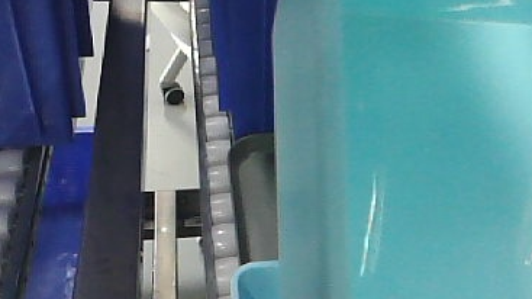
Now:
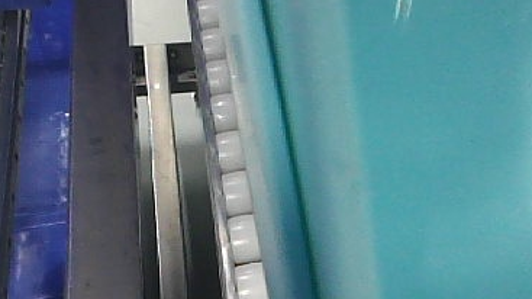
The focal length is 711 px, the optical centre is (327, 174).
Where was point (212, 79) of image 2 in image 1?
[215, 210]
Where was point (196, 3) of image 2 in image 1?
[206, 144]
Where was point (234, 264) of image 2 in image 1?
out of view
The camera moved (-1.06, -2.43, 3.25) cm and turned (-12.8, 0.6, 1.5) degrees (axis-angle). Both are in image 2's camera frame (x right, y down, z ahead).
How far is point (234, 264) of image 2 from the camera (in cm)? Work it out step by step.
In image 1: out of view, so can't triangulate
Estimated depth ≈ 44.9 cm
